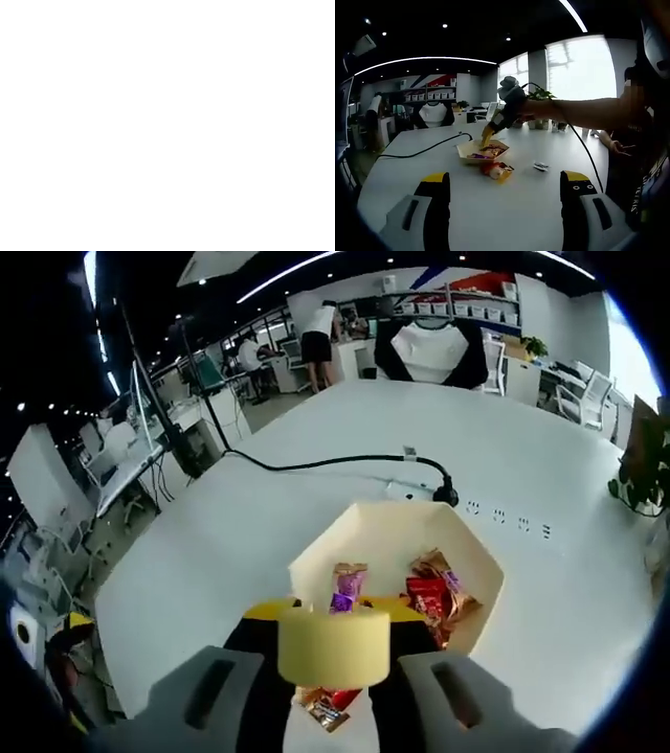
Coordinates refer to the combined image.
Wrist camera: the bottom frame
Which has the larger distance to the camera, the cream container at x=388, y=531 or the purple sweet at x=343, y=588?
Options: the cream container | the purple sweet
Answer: the cream container
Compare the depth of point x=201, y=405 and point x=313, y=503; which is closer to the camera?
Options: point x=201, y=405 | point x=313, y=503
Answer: point x=313, y=503
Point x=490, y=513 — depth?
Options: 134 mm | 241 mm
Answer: 241 mm
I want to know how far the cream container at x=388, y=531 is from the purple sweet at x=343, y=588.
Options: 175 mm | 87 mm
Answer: 87 mm
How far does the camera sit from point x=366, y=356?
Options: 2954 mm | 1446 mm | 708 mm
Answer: 2954 mm
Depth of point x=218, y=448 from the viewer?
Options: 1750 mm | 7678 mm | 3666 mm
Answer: 1750 mm
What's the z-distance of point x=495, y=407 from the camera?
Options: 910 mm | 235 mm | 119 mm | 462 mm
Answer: 462 mm
